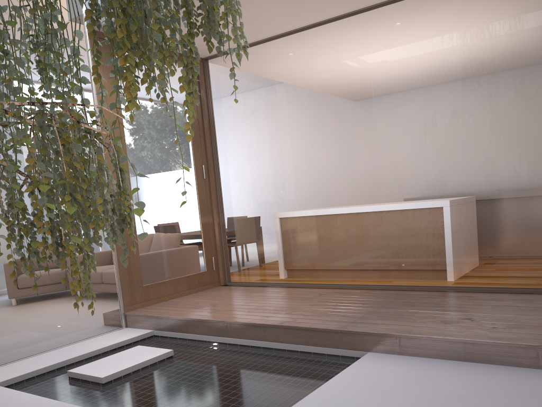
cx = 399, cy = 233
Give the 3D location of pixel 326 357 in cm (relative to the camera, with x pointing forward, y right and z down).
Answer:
(296, -45, 82)

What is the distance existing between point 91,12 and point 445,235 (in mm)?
2887

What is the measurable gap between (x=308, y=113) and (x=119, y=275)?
2.22 meters

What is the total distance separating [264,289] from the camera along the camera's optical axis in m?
4.51

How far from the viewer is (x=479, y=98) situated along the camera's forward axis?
348 centimetres

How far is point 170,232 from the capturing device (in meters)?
4.42

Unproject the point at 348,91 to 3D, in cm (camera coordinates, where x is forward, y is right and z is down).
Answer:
(400, -45, -127)

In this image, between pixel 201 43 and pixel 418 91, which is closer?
pixel 418 91

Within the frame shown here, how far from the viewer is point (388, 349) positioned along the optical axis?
278cm

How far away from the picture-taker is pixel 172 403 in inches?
96.8

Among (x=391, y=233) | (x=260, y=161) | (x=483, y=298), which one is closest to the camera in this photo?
(x=483, y=298)

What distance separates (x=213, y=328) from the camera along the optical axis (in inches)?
137

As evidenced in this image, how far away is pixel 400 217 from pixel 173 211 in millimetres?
2340

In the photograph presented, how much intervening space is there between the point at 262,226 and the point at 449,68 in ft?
8.02

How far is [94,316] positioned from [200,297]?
88cm

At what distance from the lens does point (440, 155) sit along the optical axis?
12.1 ft

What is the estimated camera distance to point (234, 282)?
194 inches

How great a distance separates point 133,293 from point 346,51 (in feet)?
9.51

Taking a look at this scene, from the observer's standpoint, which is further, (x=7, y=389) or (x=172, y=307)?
(x=172, y=307)

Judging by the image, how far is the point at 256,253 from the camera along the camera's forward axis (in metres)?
4.72

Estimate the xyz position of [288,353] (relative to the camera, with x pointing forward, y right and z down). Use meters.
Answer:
(3.10, -0.74, 0.83)

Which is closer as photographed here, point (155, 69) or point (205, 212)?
point (155, 69)

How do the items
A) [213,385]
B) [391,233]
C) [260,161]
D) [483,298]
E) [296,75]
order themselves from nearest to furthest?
[213,385] → [483,298] → [391,233] → [296,75] → [260,161]
